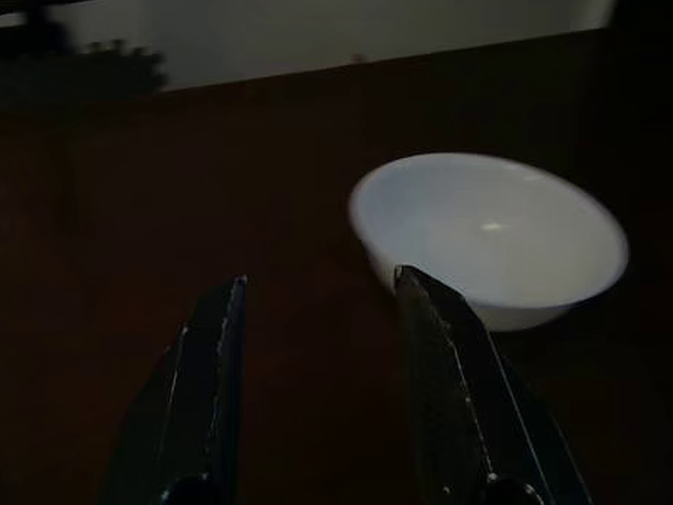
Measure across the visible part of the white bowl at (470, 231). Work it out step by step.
Real span ≈ 15.8 cm
Edges: (357, 185), (608, 287)
Apparent span = √((608 - 357)² + (287 - 185)²) = 271 px
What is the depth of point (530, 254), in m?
0.39
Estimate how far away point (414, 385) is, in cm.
9.3
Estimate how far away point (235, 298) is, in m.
0.10
